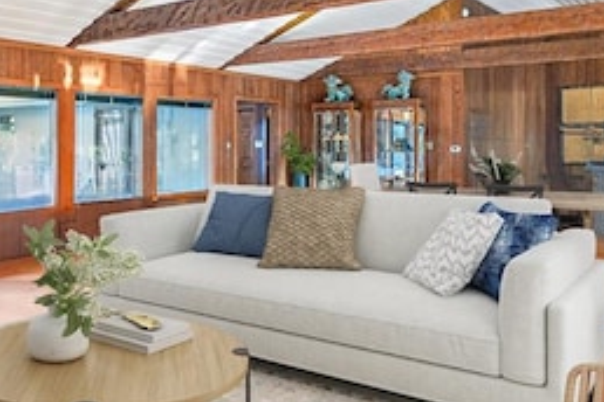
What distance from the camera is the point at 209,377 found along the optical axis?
2.15 meters

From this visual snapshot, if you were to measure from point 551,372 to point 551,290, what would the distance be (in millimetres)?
300

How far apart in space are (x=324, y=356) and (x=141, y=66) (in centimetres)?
564

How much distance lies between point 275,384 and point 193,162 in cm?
599

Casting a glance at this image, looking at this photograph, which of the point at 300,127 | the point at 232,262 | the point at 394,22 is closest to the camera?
the point at 232,262

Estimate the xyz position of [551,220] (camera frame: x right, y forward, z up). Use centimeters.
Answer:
(114, 310, -8)

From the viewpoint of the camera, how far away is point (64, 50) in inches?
267

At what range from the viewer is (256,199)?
4.00 metres

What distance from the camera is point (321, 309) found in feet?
9.85

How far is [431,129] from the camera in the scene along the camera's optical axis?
9.82 metres

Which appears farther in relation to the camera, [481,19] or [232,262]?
[481,19]

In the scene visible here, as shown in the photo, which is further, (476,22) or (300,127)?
(300,127)

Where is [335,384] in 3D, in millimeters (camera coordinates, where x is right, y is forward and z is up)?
(147, 3189, -855)

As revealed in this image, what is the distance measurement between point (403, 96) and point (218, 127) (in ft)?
9.50

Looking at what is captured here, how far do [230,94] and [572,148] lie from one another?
4717 millimetres

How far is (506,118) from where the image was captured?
30.4ft

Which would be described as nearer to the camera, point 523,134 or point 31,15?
point 31,15

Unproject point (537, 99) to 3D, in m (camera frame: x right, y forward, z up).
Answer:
(3.20, 9.06, 1.43)

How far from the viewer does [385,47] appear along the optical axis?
779 centimetres

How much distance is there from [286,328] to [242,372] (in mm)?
926

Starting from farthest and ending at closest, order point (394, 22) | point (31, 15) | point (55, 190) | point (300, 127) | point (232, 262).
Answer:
point (300, 127) > point (394, 22) > point (55, 190) > point (31, 15) > point (232, 262)

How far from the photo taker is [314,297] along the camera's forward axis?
3067 mm

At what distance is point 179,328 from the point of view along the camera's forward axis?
2.54 meters
